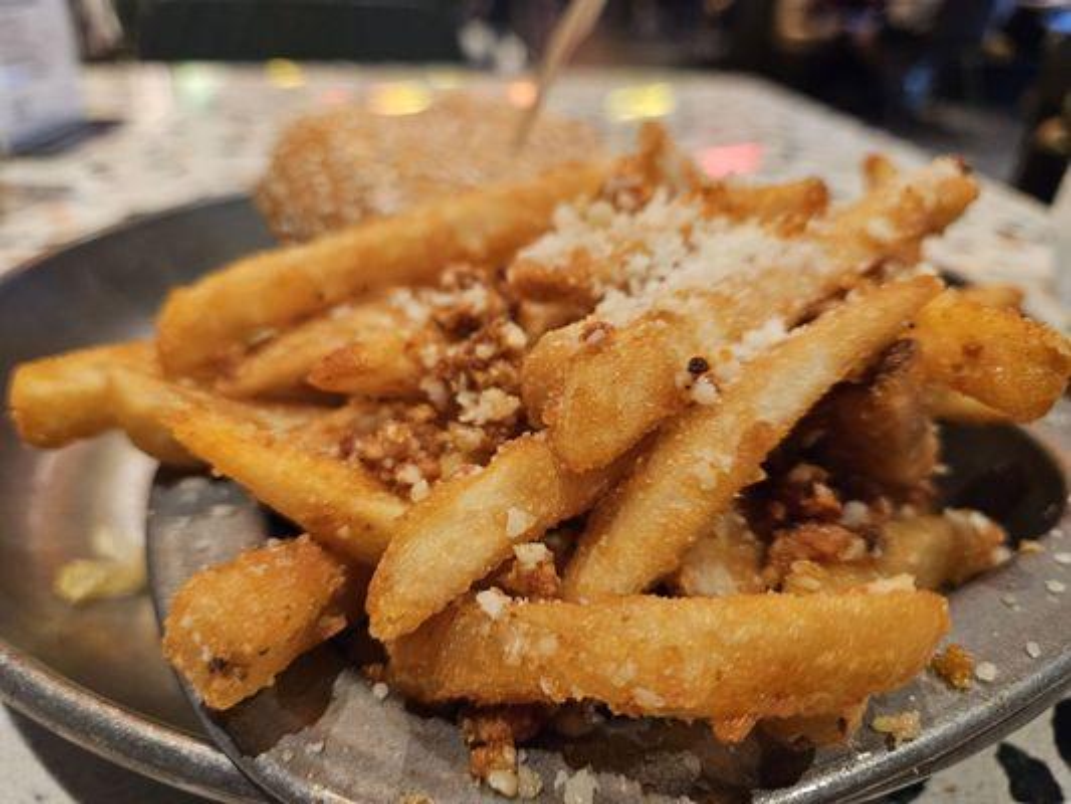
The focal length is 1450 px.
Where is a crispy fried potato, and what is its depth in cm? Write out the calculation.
Pixel: (678, 652)
Edge pixels: (392, 660), (935, 644)
Apparent span = √((935 − 392)² + (660 − 644)²) = 543 px
Physical span ≈ 7.0 cm
Distance = focal length × physical span ÷ apparent span = 1450 × 7.0 ÷ 543 = 18.7 cm
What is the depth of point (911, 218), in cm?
22.5
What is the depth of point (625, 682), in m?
0.187
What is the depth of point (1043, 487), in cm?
23.5
